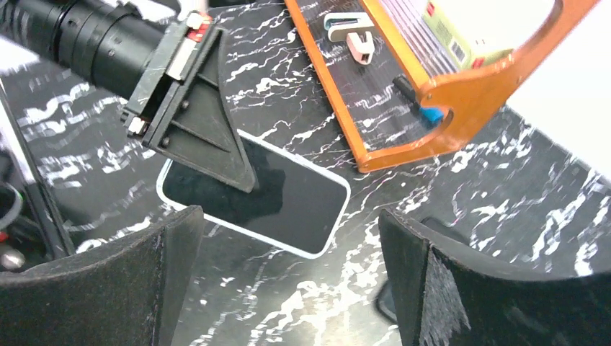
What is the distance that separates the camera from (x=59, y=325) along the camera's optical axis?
0.203 feet

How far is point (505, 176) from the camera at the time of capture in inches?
19.33

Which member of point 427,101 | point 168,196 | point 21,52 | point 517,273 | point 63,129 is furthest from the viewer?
point 21,52

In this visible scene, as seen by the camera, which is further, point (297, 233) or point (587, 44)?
point (587, 44)

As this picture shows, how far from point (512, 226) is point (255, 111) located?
16.80 inches

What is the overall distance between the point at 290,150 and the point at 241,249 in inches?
6.54

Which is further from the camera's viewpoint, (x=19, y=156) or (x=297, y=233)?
(x=19, y=156)

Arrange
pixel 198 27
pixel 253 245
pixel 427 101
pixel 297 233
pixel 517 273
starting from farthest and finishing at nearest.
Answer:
pixel 253 245 > pixel 427 101 > pixel 297 233 > pixel 198 27 > pixel 517 273

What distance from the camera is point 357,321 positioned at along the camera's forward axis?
1.211 feet

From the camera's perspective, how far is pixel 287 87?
54.4cm

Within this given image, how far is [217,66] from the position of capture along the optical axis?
0.222 metres

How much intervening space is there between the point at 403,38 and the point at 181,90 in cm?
29.8

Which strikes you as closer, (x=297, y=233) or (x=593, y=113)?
(x=297, y=233)

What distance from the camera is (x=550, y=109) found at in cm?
53.5

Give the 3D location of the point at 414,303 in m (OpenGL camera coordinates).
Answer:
(0.036, -0.042, -0.104)

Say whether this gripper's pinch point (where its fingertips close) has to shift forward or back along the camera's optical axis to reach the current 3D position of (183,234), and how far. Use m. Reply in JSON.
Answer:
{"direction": "back", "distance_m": 0.024}

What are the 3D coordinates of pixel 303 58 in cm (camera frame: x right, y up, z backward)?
(-0.4, 21.9, -58.2)

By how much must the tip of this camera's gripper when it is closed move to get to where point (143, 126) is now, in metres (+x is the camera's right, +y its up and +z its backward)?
(-0.097, 0.050, -0.051)

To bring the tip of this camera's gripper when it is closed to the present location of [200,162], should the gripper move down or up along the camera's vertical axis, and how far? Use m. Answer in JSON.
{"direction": "up", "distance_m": 0.028}

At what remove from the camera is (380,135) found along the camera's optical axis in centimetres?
50.8

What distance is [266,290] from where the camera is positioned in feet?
1.240

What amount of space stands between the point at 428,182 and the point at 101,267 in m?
0.463

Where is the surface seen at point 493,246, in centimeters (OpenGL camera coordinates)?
(26.2, -9.7, -43.2)

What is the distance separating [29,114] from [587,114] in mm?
877

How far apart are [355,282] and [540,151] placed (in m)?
0.400

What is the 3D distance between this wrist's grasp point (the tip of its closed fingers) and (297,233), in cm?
12.2

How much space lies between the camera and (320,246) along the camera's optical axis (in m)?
0.275
